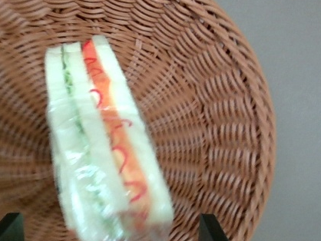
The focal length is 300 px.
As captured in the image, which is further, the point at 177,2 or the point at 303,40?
the point at 303,40

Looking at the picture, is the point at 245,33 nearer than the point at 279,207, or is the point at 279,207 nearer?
the point at 245,33

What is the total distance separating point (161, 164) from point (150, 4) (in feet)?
0.430

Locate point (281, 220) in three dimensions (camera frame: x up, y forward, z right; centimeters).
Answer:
(-10.5, 32.2, 12.6)

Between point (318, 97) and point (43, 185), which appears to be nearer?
point (43, 185)

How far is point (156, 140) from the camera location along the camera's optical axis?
259 millimetres

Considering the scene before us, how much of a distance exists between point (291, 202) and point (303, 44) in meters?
0.160

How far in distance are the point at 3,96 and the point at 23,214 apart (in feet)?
0.326

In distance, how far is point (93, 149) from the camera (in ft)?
0.532

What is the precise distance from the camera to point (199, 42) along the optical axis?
23.0cm

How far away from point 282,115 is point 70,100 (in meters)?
0.212

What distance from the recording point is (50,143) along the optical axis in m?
0.235

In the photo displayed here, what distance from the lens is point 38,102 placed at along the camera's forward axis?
23.0 centimetres

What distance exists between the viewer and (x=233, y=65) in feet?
0.751

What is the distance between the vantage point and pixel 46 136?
9.22 inches

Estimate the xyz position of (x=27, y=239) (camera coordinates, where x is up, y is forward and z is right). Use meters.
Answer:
(-0.101, 0.243, -0.113)

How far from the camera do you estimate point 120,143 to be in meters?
0.163
